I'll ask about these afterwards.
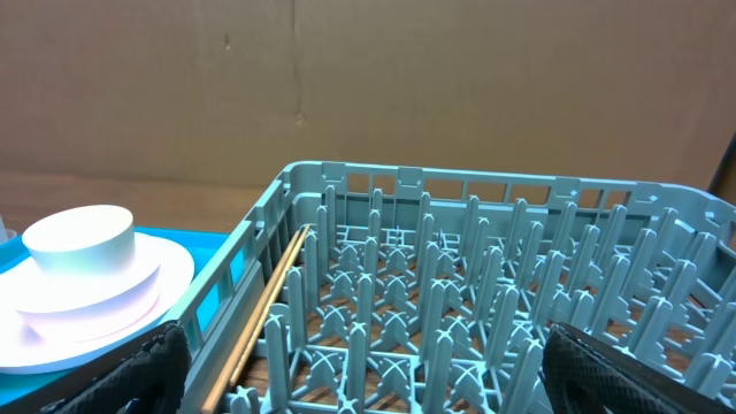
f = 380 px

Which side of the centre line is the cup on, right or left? left
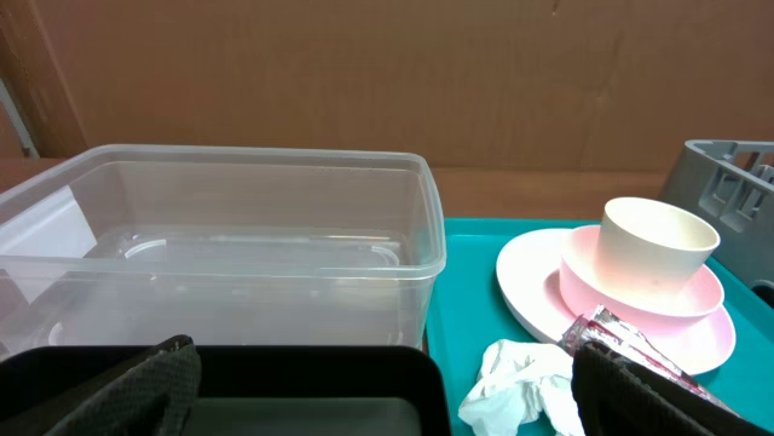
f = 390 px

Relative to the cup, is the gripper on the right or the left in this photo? left
